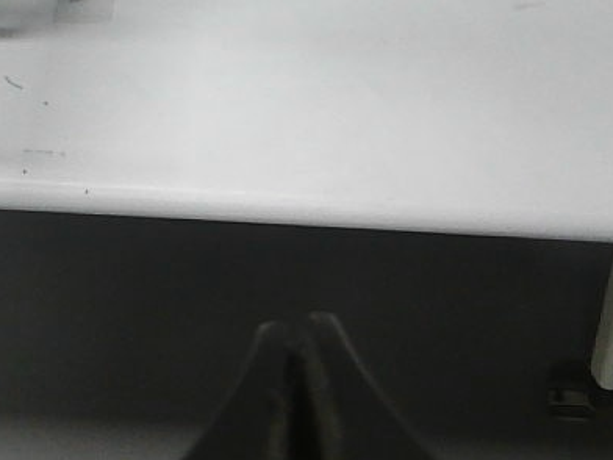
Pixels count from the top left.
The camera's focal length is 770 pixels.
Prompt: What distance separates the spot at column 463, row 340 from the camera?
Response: 1039mm

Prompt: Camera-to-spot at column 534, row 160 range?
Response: 388mm

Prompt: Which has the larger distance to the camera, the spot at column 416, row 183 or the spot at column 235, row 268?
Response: the spot at column 235, row 268

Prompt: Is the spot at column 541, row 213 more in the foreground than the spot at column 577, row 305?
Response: yes

